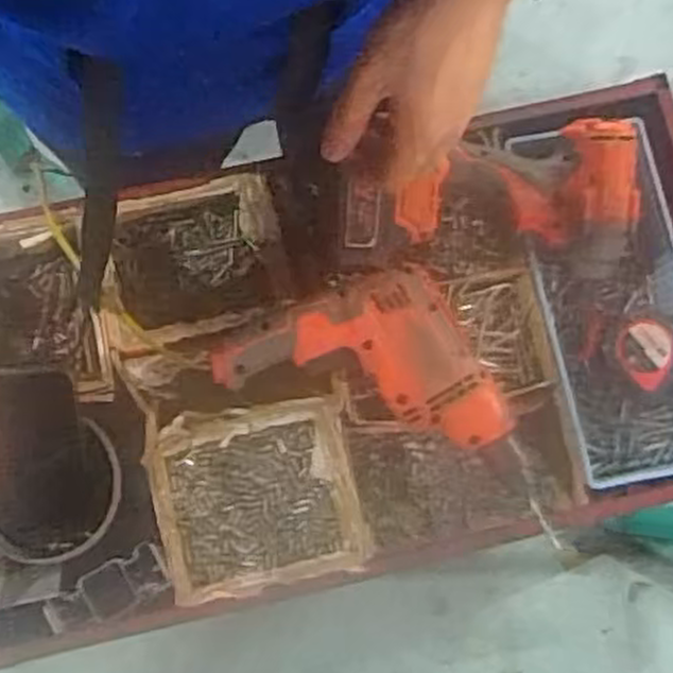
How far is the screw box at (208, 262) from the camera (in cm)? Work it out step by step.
Opposite edges: (103, 309), (288, 265)
Physical size ≈ 16.0 cm
Size in the image = √((288 − 103)² + (309 − 265)²) = 190 px
Focal length ≈ 820 px
Depth = focal length × physical size / size in the image = 820 × 16.0 / 190 = 69.1 cm
